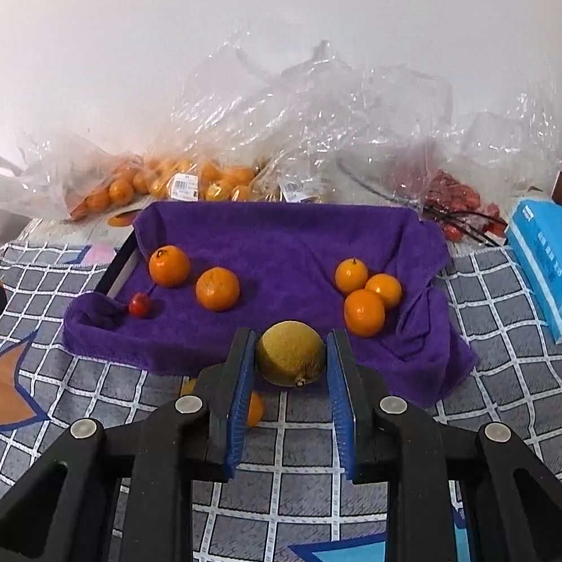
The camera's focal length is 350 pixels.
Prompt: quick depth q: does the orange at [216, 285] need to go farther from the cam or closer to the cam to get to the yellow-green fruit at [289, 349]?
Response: closer

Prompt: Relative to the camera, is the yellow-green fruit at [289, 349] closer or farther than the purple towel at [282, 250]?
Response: closer

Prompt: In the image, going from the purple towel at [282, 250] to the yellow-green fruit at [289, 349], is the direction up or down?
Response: down

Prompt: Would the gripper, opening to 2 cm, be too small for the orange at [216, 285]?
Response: yes

